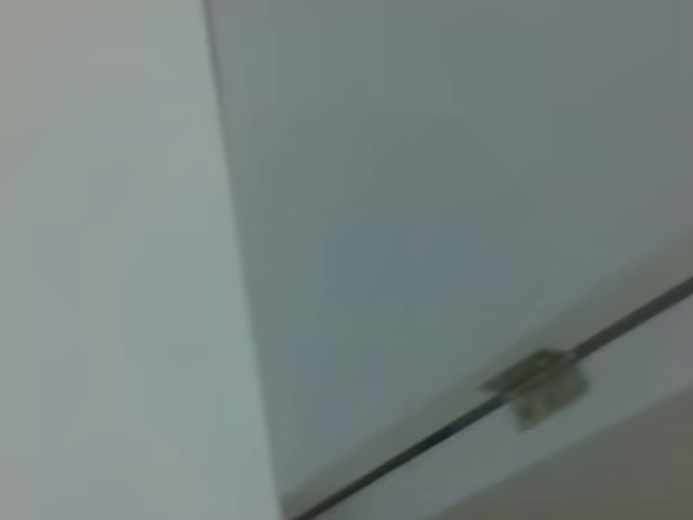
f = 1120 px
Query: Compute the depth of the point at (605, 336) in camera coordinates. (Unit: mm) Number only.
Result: 444
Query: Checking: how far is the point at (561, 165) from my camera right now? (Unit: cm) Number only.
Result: 46.9
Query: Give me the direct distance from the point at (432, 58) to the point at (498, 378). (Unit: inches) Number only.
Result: 6.6
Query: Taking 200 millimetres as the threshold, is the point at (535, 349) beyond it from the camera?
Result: yep
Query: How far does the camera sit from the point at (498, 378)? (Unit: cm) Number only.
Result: 48.0
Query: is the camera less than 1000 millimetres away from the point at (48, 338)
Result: yep
